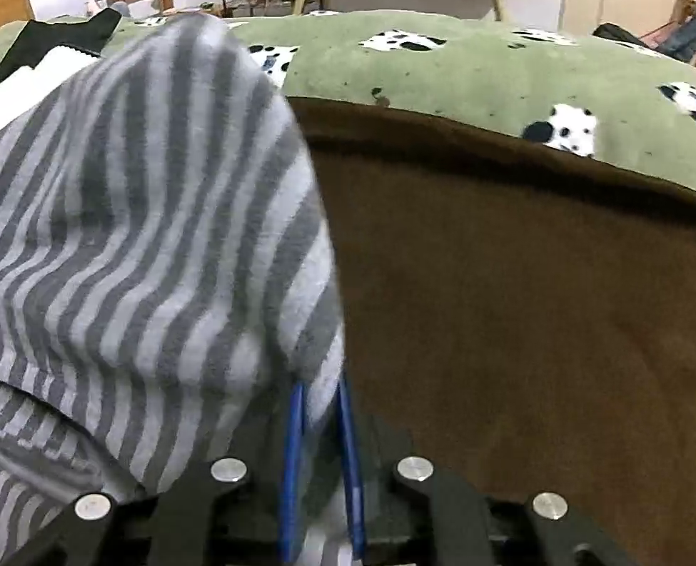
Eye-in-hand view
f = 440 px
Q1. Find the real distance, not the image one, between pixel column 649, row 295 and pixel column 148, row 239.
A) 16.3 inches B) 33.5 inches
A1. A

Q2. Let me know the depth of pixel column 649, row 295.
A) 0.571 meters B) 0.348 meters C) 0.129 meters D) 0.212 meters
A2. B

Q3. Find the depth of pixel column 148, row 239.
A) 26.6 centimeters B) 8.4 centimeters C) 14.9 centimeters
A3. C

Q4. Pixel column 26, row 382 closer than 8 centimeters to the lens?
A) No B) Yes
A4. A

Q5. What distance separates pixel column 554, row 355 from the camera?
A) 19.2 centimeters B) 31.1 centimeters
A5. B

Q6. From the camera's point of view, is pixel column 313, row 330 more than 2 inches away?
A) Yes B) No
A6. A

